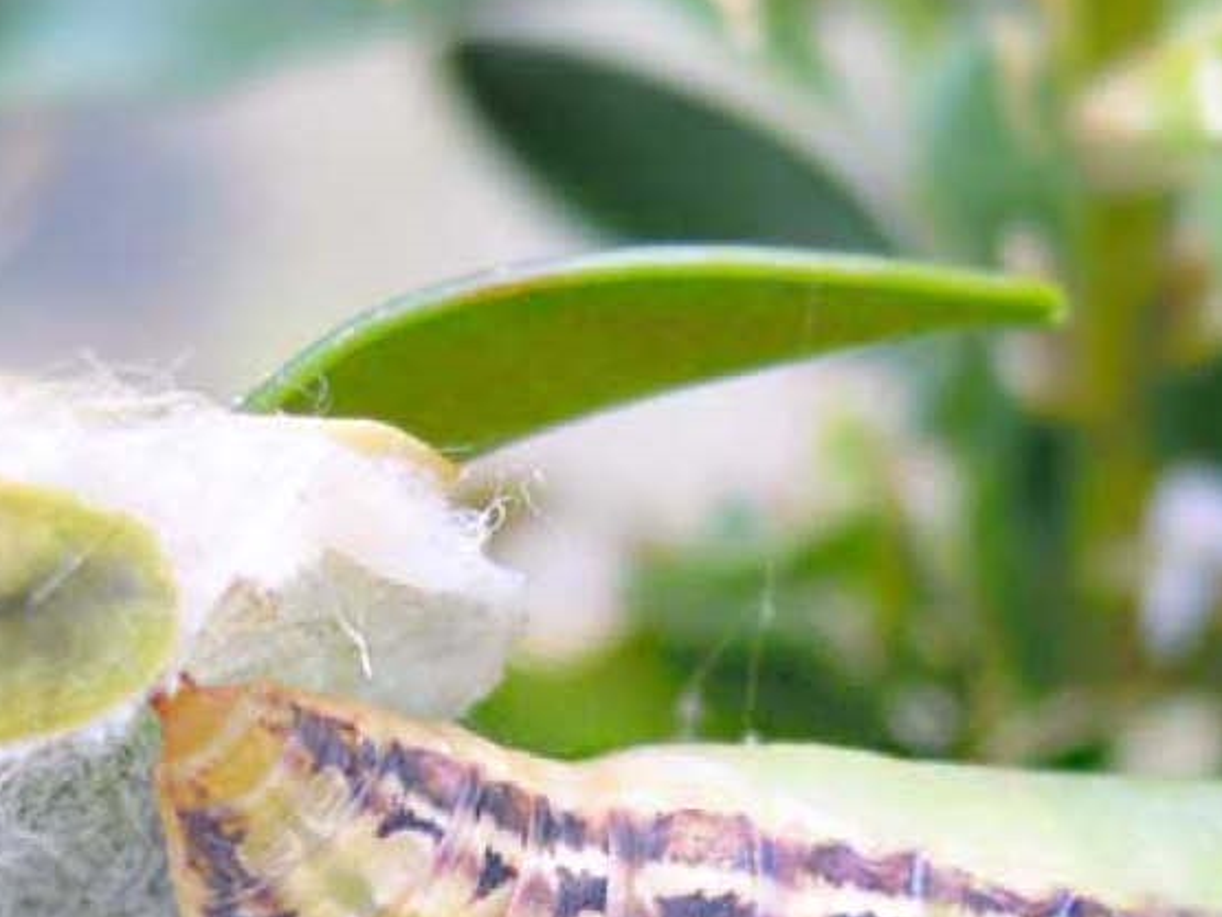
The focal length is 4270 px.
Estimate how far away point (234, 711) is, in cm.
6.3
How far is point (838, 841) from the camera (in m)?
0.066
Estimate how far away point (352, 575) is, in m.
0.063
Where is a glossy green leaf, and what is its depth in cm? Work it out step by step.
Position in the image: (616, 333)
Edge pixels: (245, 403), (1051, 291)
Size in pixels = sqrt((1051 - 245)^2 + (403 - 291)^2) = 814 px
Actual size ≈ 1.2 cm
Distance = focal length * actual size / size in pixels = 4270 * 1.2 / 814 = 6.3 cm
